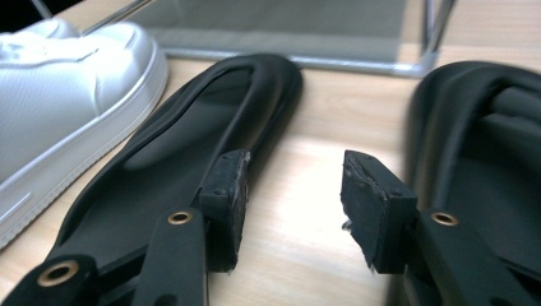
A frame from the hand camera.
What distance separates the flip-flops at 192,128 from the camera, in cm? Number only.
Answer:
21.1
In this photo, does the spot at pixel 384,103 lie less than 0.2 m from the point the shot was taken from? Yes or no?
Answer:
no
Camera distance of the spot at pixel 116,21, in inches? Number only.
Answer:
18.1
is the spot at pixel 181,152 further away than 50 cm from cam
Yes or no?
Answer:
no
